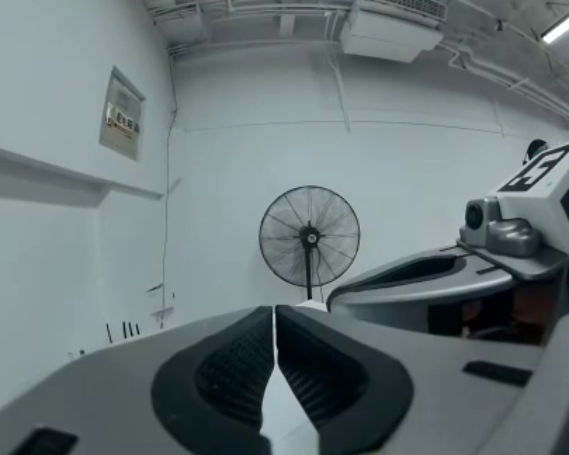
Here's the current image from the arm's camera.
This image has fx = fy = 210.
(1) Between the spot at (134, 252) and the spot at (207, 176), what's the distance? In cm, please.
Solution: Somewhere around 89.6 centimeters.
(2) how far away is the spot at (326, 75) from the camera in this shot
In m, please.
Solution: It's roughly 1.867 meters from the lens.
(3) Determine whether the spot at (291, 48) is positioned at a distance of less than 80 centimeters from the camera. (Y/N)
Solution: N
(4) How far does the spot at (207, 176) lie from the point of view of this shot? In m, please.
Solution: The camera is 1.801 meters from the spot at (207, 176).
